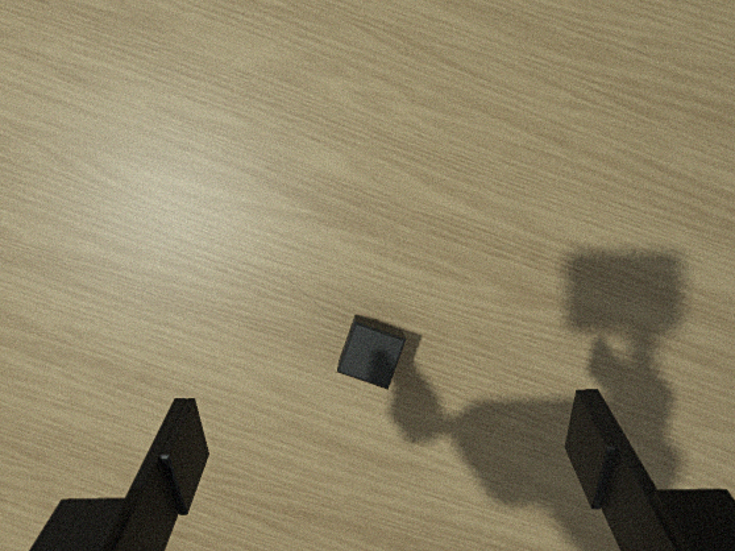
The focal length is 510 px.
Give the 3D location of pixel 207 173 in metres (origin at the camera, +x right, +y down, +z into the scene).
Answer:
(-0.091, -0.058, 0.286)

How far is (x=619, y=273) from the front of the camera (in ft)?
0.967

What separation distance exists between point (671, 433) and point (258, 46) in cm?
32.6

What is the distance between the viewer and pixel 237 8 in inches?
11.07

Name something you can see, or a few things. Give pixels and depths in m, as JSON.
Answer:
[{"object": "cube", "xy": [372, 352], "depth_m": 0.266}]

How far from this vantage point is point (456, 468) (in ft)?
0.985

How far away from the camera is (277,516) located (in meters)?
0.300

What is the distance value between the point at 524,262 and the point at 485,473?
12.7 cm

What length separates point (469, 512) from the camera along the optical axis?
0.302 m

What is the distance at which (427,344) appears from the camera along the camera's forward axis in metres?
0.295

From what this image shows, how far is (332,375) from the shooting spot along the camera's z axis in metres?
0.295

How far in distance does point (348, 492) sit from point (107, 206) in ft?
0.711

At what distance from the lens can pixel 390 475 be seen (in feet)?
0.983

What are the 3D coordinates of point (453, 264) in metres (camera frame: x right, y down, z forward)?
(0.050, -0.006, 0.293)

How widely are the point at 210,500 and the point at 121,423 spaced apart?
0.069 meters
